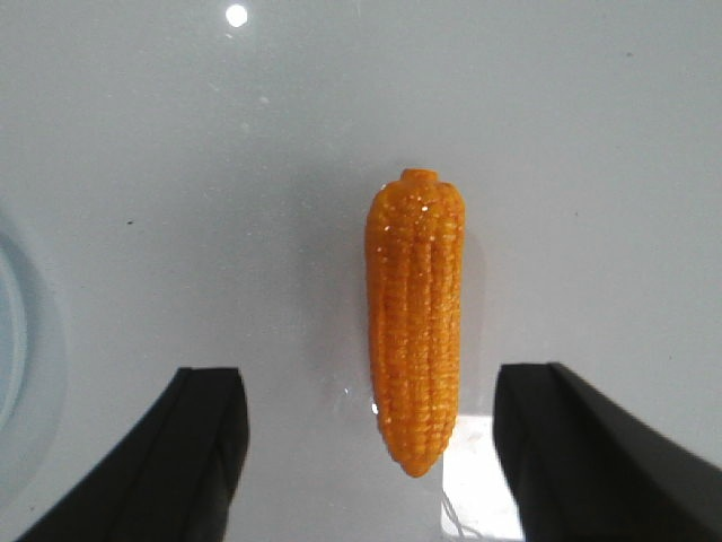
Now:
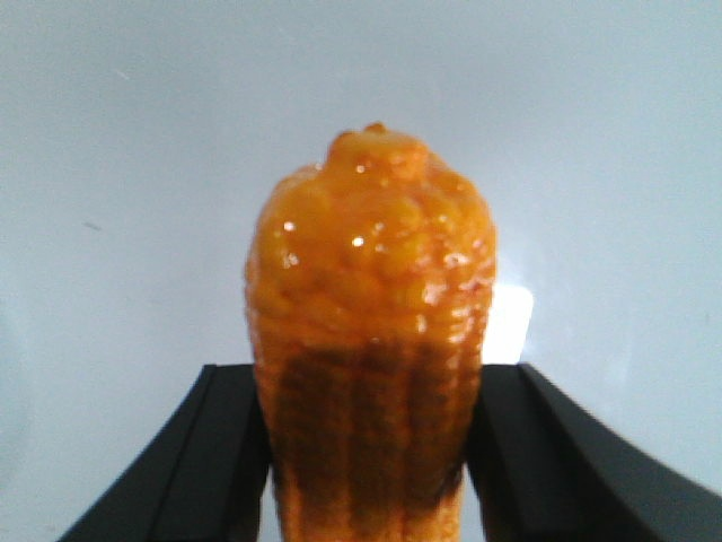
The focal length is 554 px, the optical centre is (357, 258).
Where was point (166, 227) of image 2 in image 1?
[173, 217]
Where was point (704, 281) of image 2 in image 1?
[556, 191]
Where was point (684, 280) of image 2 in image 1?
[541, 193]
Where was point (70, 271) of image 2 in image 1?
[106, 262]
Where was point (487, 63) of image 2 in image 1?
[372, 74]
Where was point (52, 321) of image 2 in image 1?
[92, 303]
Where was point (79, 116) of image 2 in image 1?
[113, 151]
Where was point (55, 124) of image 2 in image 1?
[97, 159]
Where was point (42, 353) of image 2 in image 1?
[84, 332]
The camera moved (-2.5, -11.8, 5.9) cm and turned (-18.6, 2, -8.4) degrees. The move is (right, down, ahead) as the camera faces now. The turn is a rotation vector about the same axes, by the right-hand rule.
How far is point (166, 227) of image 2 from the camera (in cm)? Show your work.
In image 1: (173, 217)
Lens distortion: small
With the camera's turn undone = (173, 217) rotated by (18.6, -2, 8.4) degrees = (156, -9)
Shift in y = -9 - 227 = -236 px
Pixels from centre = -9 - 258 = -267 px
Depth = (focal length * move down - pixels from centre * move ahead) / shift = (554 * (-11.8) - (-267) * 5.9) / (-236) = (-6537.2 - (-1575.3)) / (-236) = -4961.9 / (-236) = 21.0 cm
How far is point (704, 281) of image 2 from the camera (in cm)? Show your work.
In image 1: (556, 191)
Lens distortion: small
With the camera's turn undone = (556, 191) rotated by (18.6, -2, 8.4) degrees = (573, 29)
Shift in y = 29 - 281 = -252 px
Pixels from centre = 29 - 258 = -229 px
Depth = (focal length * move down - pixels from centre * move ahead) / shift = (554 * (-11.8) - (-229) * 5.9) / (-252) = (-6537.2 - (-1351.1)) / (-252) = -5186.1 / (-252) = 20.6 cm
